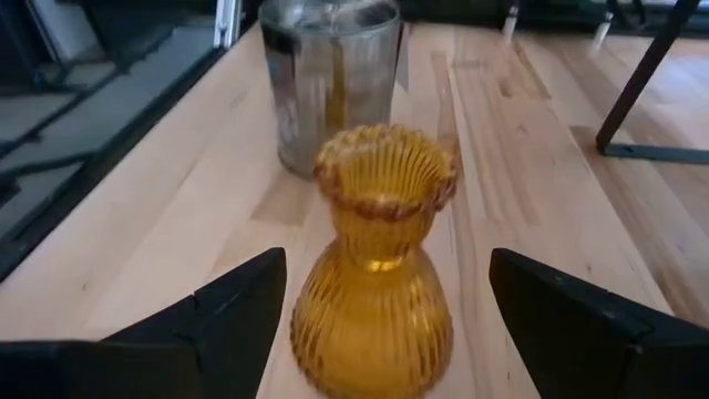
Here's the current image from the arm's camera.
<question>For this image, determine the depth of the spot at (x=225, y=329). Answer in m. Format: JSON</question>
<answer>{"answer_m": 0.067}</answer>
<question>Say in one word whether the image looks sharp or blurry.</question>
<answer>Blurry</answer>
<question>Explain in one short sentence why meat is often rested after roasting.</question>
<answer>Resting lets the juices settle so that less is lost when the meat is cut.</answer>
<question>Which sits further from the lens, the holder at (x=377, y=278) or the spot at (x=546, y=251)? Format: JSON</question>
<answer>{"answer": "spot at (x=546, y=251)"}</answer>
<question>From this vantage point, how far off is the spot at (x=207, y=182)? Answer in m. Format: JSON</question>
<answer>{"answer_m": 0.227}</answer>
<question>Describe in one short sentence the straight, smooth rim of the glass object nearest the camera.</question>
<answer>Its rim is not straight and smooth but flared and wavy.</answer>
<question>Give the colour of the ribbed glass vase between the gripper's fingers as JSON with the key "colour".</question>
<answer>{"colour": "amber"}</answer>
